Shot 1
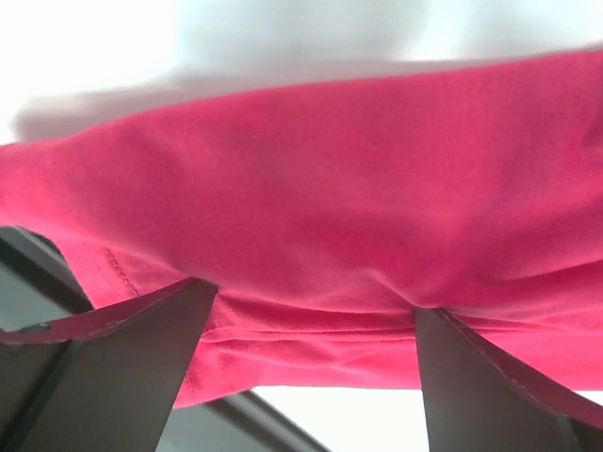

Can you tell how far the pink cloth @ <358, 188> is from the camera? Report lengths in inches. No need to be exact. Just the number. 5
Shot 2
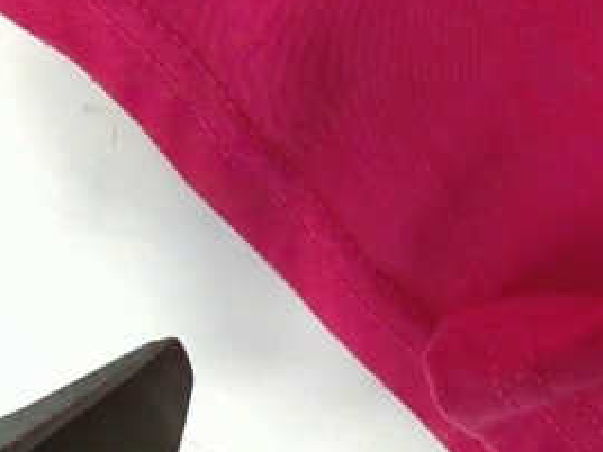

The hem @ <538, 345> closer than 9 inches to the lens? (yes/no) Yes
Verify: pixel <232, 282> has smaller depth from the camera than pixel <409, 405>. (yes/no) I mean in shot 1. Yes
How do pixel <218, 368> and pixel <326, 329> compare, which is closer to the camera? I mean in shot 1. pixel <326, 329>
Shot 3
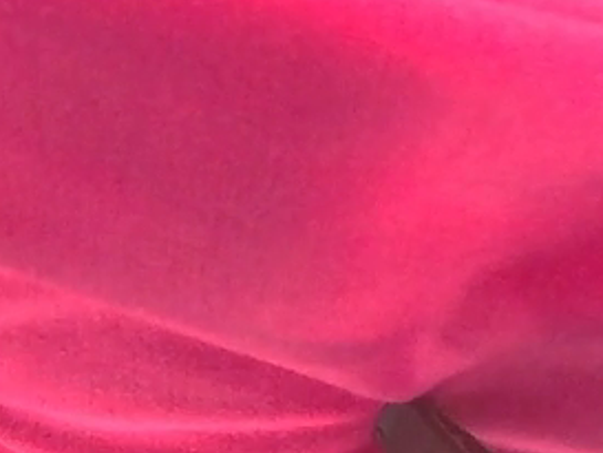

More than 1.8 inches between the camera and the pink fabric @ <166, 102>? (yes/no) Yes
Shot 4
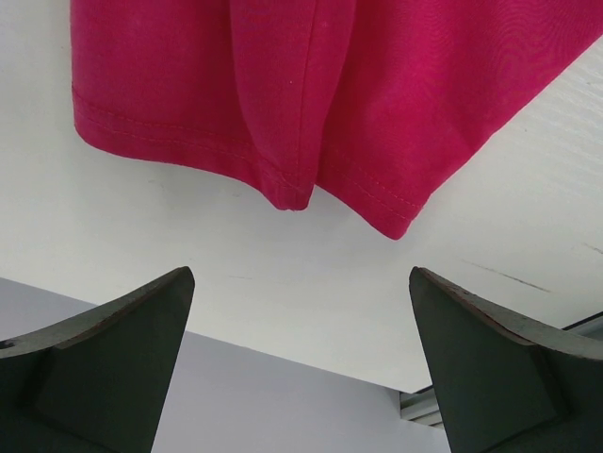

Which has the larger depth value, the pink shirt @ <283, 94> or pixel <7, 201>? pixel <7, 201>
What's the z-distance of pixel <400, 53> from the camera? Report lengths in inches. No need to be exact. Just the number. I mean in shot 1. 4
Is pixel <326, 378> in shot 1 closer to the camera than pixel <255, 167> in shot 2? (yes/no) No
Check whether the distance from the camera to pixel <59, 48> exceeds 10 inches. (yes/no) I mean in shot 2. No
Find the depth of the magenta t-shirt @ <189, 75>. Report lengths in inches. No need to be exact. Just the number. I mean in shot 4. 5
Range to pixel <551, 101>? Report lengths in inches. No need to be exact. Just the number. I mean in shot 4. 5
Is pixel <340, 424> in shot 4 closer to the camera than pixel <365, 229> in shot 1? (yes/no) No
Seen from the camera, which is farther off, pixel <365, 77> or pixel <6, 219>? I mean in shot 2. pixel <6, 219>
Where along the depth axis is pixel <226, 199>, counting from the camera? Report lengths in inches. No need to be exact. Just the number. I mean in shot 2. 6
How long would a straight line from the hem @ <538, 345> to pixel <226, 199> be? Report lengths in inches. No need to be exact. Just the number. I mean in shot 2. 2
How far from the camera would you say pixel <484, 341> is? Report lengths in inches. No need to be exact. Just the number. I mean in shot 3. 5
